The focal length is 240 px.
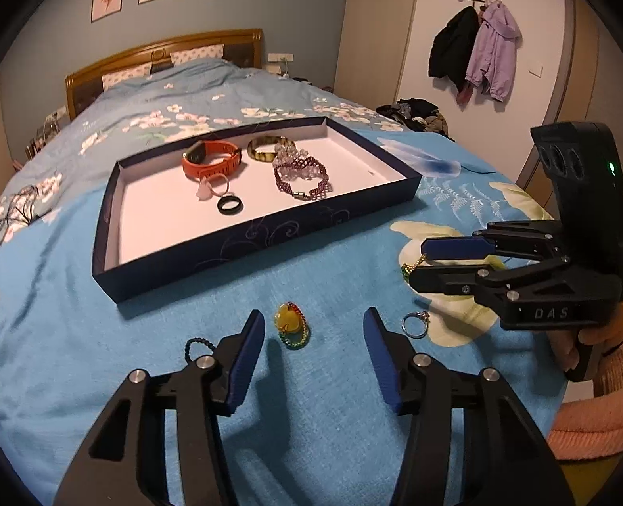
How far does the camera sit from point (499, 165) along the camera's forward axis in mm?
1130

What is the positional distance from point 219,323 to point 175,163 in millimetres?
219

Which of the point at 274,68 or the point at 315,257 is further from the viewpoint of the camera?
the point at 274,68

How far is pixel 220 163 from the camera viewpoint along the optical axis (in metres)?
0.22

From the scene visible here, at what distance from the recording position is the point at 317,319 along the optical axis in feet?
0.47

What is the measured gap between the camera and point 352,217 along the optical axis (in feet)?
0.69

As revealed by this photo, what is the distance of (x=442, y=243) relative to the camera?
0.559ft

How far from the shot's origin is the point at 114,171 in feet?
0.63

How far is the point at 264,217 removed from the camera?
6.13 inches

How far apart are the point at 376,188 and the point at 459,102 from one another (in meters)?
1.66

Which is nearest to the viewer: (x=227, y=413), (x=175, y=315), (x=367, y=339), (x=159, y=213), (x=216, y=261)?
(x=227, y=413)

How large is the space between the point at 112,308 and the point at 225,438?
0.12m

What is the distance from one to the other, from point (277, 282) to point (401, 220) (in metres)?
0.13

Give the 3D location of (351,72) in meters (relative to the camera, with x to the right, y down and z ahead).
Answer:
(0.393, -1.793, 1.923)

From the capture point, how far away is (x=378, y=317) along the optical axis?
0.352 ft

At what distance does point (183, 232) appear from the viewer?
181mm

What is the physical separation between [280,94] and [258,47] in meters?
1.30

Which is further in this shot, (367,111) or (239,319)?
(367,111)

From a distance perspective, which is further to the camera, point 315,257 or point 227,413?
point 315,257

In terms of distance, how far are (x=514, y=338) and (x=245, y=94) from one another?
46.99 inches

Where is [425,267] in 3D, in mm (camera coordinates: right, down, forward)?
(71, 9, 142)

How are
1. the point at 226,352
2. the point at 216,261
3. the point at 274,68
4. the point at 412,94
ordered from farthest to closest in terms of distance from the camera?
the point at 274,68, the point at 412,94, the point at 216,261, the point at 226,352

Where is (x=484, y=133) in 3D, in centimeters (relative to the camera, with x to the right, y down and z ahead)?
(111.3, -77.0, 113.6)
